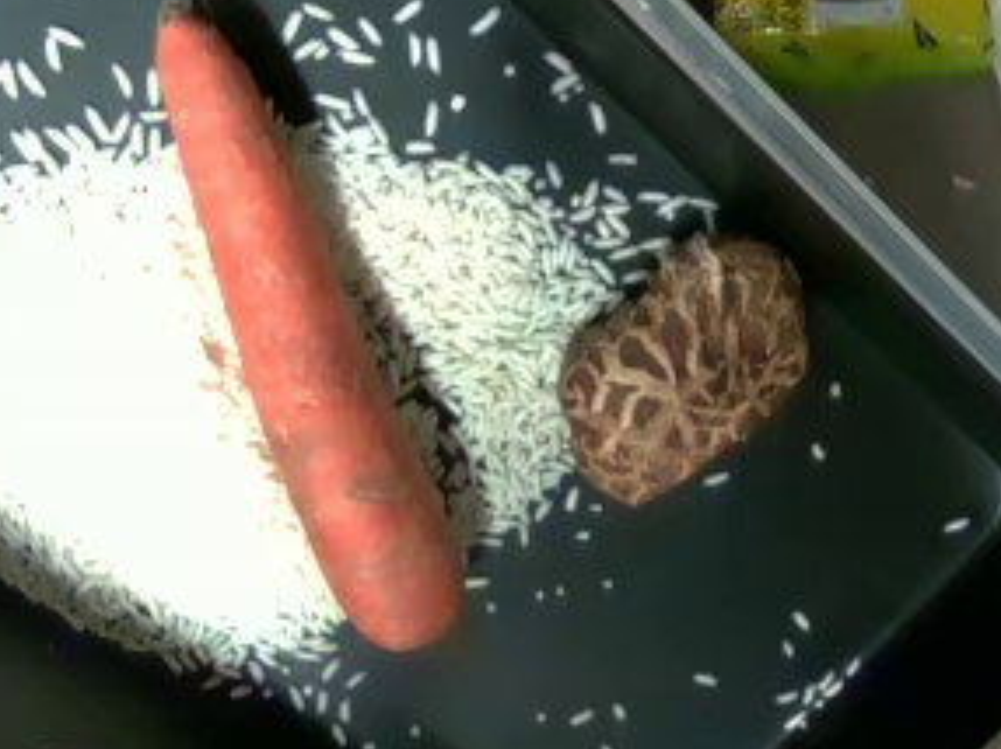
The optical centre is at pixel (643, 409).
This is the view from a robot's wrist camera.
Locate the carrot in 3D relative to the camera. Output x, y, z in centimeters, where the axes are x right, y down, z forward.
(-5.7, 1.7, 22.9)
